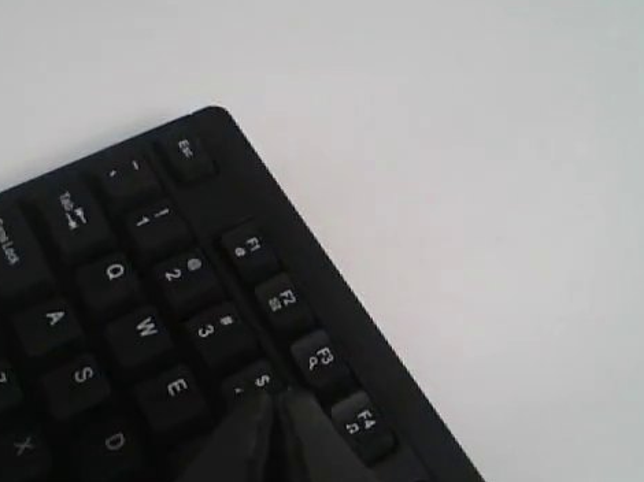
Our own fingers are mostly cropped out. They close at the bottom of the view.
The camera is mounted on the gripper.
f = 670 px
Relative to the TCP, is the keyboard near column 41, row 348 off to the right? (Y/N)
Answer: N.
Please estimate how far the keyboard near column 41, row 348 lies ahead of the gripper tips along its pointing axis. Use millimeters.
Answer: 58
